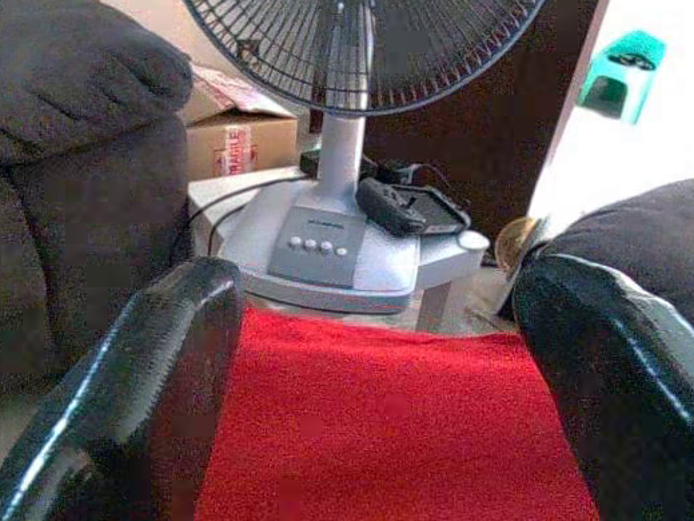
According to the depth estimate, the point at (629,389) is 0.069 metres from the camera.
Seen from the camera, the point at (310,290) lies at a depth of 0.615 metres.
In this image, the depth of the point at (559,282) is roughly 0.090 metres.
